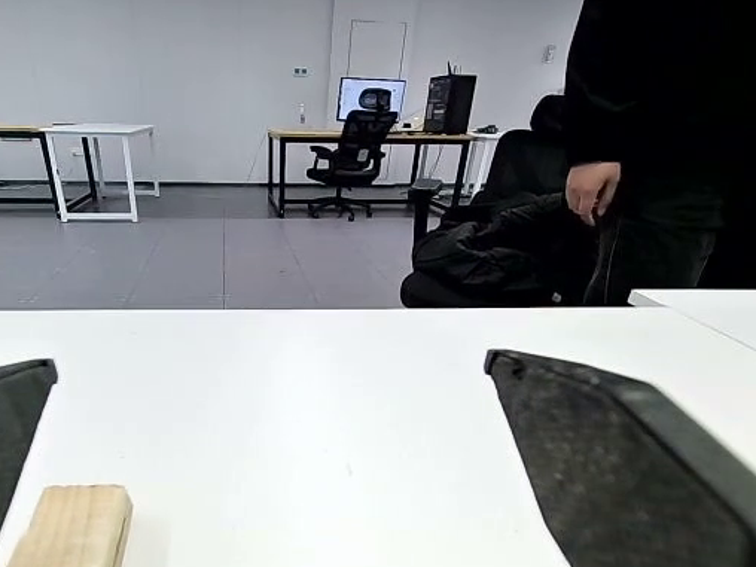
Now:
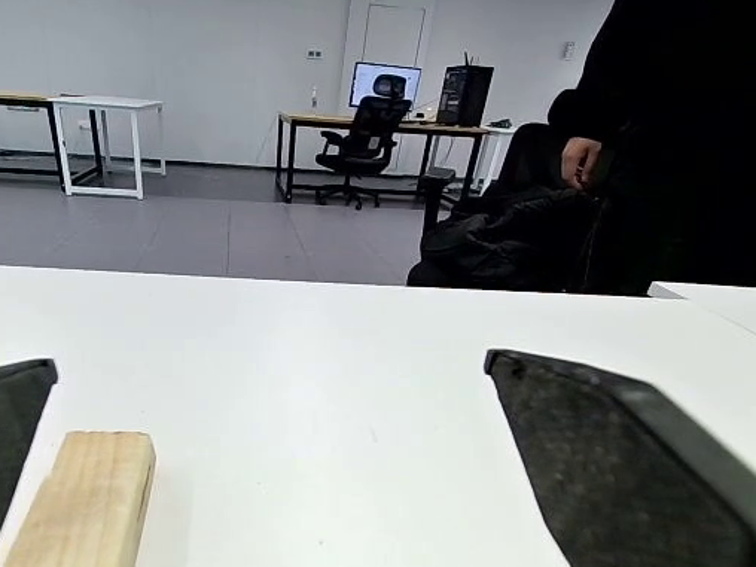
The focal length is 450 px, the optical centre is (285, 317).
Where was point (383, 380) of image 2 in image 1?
[362, 410]
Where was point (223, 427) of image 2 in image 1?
[203, 469]
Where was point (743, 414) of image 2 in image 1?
[720, 425]
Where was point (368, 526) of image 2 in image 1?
[342, 565]
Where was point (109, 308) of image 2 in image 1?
[94, 349]
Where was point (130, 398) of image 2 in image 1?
[112, 442]
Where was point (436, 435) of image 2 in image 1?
[412, 465]
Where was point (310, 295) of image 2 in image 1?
[292, 324]
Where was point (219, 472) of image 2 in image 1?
[198, 516]
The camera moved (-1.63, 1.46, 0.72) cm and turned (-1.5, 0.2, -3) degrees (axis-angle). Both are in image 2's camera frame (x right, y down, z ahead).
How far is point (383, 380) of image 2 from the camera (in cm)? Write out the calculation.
In image 1: (362, 410)
Lens distortion: small
With the camera's turn undone = (362, 410) rotated by (1.5, -0.2, 3) degrees = (355, 402)
Parallax in x = 355 - 383 = -28 px
Pixels from centre = 355 - 285 = 70 px
Depth = (focal length * move right - pixels from centre * move ahead) / parallax = (450 * (-1.63) - 70 * 0.72) / (-28) = (-733.5 - 50.4) / (-28) = -783.9 / (-28) = 28.0 cm
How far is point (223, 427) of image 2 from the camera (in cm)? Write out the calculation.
In image 1: (203, 469)
Lens distortion: small
With the camera's turn undone = (203, 469) rotated by (1.5, -0.2, 3) degrees = (195, 452)
Parallax in x = 195 - 223 = -28 px
Pixels from centre = 195 - 285 = -90 px
Depth = (focal length * move right - pixels from centre * move ahead) / parallax = (450 * (-1.63) - (-90) * 0.72) / (-28) = (-733.5 - (-64.8)) / (-28) = -668.7 / (-28) = 23.9 cm
